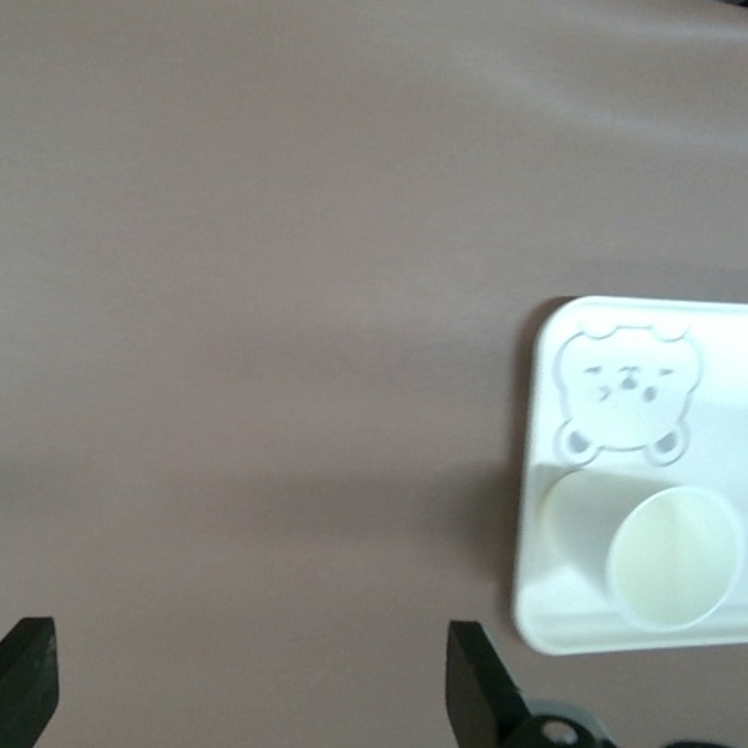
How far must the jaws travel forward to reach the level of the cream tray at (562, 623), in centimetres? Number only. 24.3
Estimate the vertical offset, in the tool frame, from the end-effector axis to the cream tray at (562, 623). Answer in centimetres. down: 9.6
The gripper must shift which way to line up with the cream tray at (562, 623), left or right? right
